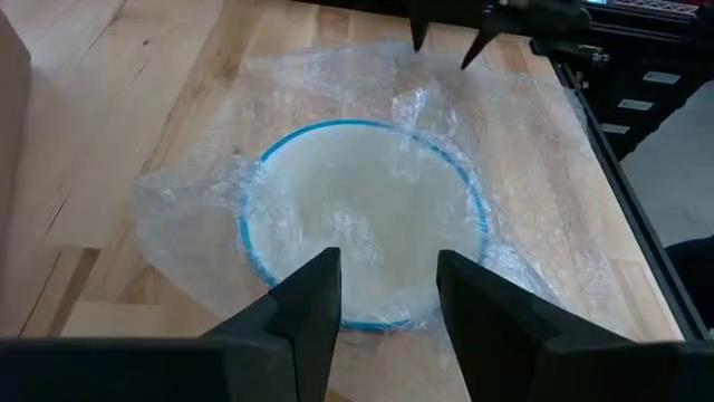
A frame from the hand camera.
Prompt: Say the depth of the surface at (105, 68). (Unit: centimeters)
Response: Its depth is about 27.8 centimeters.

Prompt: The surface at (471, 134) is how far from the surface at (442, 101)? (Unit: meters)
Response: It comes to 0.042 meters.

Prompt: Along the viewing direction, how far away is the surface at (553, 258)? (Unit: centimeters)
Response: It's about 23.3 centimeters away.

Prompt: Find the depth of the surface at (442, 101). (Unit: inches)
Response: About 12.2 inches.

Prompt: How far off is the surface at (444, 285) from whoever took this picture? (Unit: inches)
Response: Its depth is about 3.8 inches.

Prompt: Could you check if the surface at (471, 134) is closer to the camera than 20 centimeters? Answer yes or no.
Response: No.

